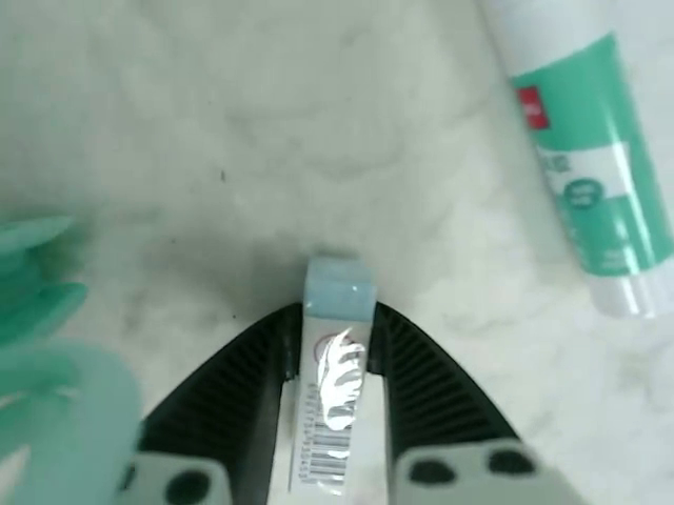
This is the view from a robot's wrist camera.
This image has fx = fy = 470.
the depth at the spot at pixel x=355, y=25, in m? about 0.113 meters
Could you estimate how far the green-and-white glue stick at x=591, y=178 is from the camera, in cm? about 11.5 centimeters
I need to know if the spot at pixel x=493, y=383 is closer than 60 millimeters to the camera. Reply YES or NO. NO
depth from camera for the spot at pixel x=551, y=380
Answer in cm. about 15.0 centimeters
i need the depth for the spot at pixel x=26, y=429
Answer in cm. about 11.5 centimeters
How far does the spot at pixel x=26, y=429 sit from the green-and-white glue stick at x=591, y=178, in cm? about 15.0 centimeters
